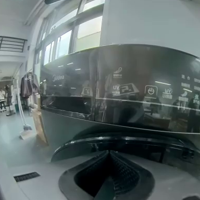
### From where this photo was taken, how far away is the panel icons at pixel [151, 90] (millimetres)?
103 millimetres.

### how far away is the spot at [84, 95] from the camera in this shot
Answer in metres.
0.152 metres.

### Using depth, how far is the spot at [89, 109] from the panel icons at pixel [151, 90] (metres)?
0.111 metres.

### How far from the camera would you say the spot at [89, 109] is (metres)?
0.149 metres.

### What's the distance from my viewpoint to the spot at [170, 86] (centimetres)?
9.1 centimetres.

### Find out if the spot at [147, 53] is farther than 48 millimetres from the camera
Yes.

